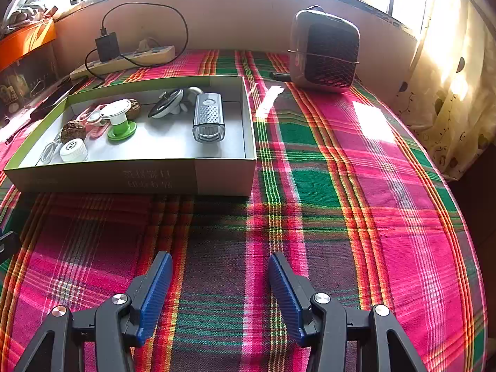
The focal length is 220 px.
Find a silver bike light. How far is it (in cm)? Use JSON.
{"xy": [208, 122], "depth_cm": 16.9}
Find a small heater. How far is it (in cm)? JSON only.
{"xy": [325, 52], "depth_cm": 22.1}
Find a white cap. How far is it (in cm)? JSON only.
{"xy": [74, 150], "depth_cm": 16.2}
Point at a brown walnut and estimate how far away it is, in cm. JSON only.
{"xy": [73, 130], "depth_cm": 17.8}
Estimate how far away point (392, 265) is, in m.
0.115
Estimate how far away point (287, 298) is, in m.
0.081
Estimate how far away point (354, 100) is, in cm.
28.1
